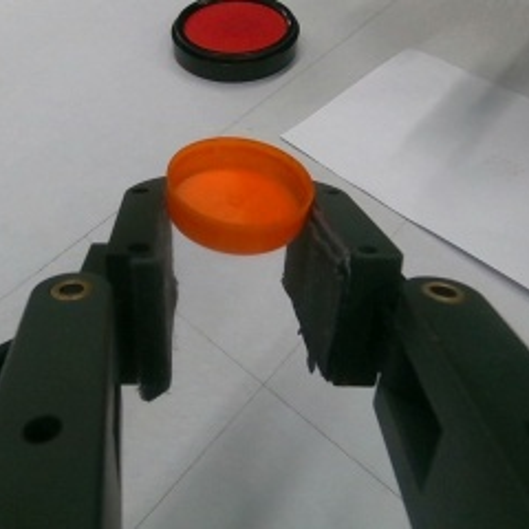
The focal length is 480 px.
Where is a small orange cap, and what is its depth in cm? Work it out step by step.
Position in the image: (239, 186)
Edges: (168, 195), (314, 195)
Size in the image = 314 − 168 = 146 px
Physical size ≈ 3.2 cm
Distance = focal length × physical size / size in the image = 480 × 3.2 / 146 = 10.5 cm
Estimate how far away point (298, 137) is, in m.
0.218
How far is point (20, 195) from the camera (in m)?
0.203
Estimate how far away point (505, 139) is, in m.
0.212
